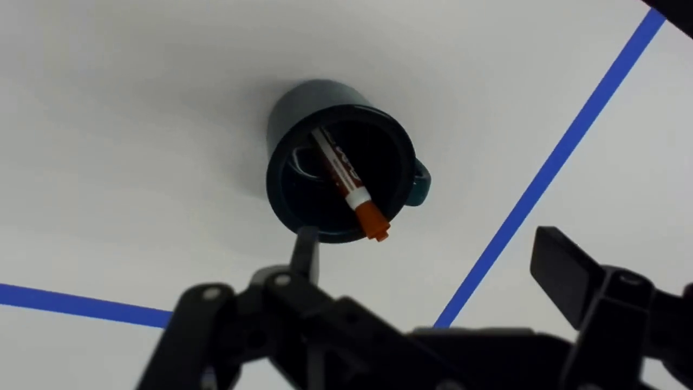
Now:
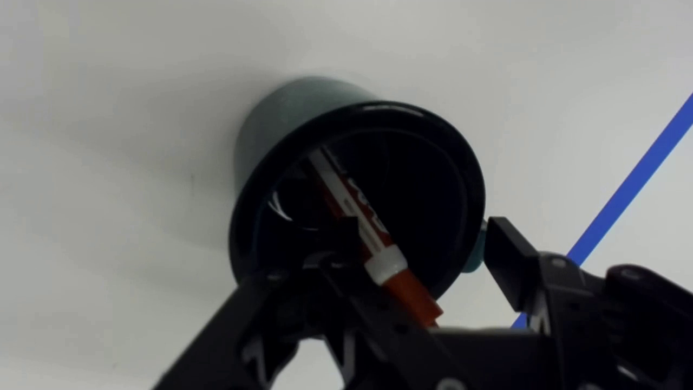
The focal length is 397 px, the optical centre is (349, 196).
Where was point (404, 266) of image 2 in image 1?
[368, 199]
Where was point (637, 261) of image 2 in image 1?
[589, 194]
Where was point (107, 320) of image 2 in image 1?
[196, 247]
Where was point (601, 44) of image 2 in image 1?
[526, 31]
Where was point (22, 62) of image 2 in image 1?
[139, 92]
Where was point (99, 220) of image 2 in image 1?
[188, 184]
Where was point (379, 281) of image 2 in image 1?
[353, 207]
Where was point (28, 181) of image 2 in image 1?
[146, 162]
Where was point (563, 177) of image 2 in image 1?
[511, 132]
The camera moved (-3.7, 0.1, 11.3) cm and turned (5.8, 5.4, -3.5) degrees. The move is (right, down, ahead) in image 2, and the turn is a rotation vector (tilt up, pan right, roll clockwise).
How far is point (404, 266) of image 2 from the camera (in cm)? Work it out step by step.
Same point in image 1: (368, 199)
Lens distortion: small
With the camera's turn undone = (368, 199) rotated by (-5.8, -5.4, 3.5) degrees = (329, 239)
Parallax in x = 329 - 404 = -75 px
Pixels from centre = 329 - 349 = -20 px
Depth = (focal length · move right - pixels from centre · move ahead) / parallax = (397 · (-3.7) - (-20) · 11.3) / (-75) = (-1468.9 - (-226)) / (-75) = -1242.9 / (-75) = 16.6 cm
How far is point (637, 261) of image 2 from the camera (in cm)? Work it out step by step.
Same point in image 1: (589, 194)
Lens distortion: small
With the camera's turn undone = (589, 194) rotated by (-5.8, -5.4, 3.5) degrees = (540, 246)
Parallax in x = 540 - 637 = -97 px
Pixels from centre = 540 - 349 = 191 px
Depth = (focal length · move right - pixels from centre · move ahead) / parallax = (397 · (-3.7) - 191 · 11.3) / (-97) = (-1468.9 - 2158.3) / (-97) = -3627.2 / (-97) = 37.4 cm
